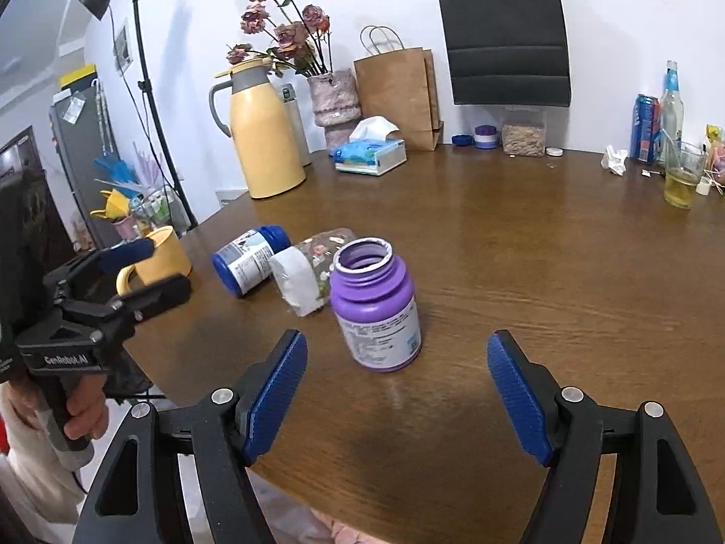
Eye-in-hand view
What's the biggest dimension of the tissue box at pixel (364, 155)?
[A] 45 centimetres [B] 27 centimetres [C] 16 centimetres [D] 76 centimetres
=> C
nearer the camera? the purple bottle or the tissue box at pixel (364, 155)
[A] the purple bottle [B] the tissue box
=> A
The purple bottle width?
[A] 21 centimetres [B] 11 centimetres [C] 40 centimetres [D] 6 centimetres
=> D
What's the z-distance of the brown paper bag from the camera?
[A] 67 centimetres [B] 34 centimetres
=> A
